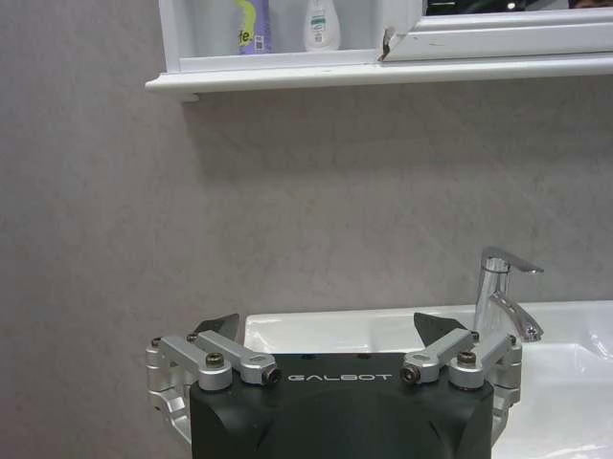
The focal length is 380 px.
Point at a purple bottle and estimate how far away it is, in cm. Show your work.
Pixel: (254, 29)
Opposite edges: (240, 27), (270, 26)
Span in the image = sqrt((270 - 240)^2 + (27 - 26)^2) = 30 px
True span: about 3.9 cm
Distance from the camera = focal length * true span / span in the image = 380 * 3.9 / 30 = 49.4 cm
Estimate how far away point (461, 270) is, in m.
0.638
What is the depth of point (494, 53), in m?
0.454
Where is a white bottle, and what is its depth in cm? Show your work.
Pixel: (322, 28)
Opposite edges: (305, 25), (339, 25)
Span in the image = 339 - 305 = 34 px
True span: about 4.4 cm
Distance from the camera = focal length * true span / span in the image = 380 * 4.4 / 34 = 49.2 cm
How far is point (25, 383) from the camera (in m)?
0.702
